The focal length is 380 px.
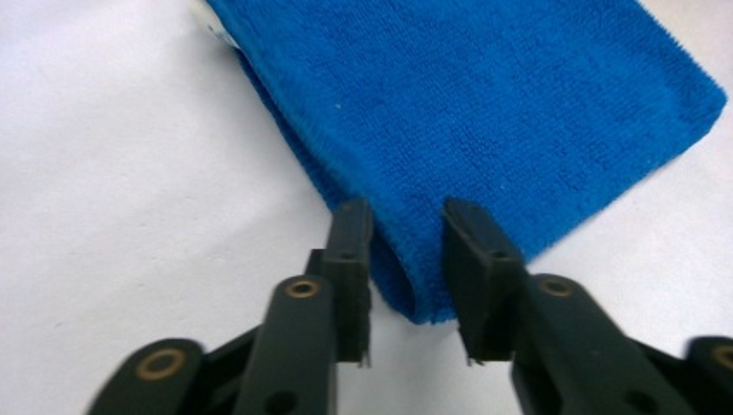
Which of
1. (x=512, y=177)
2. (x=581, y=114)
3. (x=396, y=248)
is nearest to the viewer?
(x=396, y=248)

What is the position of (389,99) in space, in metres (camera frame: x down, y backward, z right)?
(-0.035, -0.120, 0.007)

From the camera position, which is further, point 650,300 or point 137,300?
point 650,300

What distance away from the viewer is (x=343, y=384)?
10.9cm

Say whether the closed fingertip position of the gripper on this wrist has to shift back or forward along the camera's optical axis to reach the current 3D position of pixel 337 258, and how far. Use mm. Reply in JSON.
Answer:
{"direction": "back", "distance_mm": 42}

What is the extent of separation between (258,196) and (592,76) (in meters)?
0.14

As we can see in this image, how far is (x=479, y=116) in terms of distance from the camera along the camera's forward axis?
13.1 centimetres

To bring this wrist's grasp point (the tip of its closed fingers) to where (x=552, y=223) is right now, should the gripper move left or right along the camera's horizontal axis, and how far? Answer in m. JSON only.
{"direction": "right", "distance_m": 0.054}

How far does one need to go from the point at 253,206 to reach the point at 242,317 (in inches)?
1.39

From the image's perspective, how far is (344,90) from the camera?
119 mm

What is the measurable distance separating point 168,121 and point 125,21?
0.05 metres

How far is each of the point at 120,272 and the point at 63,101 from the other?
65 millimetres

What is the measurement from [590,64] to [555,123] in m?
0.04

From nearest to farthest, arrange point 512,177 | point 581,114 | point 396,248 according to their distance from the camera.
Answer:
point 396,248 < point 512,177 < point 581,114

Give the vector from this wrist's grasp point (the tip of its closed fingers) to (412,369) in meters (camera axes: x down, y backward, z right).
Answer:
(0.042, 0.000, 0.004)

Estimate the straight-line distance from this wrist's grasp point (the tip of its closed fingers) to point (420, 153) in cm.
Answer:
2.5

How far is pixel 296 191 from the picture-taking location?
0.13 metres

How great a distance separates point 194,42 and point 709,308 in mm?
215

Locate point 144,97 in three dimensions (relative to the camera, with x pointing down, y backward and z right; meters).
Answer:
(-0.039, -0.132, -0.079)

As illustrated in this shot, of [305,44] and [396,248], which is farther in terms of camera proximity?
[305,44]

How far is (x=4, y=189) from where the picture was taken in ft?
0.37

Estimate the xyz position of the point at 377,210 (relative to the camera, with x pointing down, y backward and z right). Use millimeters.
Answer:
(1, -101, 3)

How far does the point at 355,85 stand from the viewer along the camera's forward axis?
0.396ft

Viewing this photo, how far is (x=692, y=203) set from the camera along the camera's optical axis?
151mm

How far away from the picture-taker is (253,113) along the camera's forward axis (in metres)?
0.14

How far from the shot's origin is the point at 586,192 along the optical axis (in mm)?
134

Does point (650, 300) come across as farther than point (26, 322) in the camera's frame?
Yes
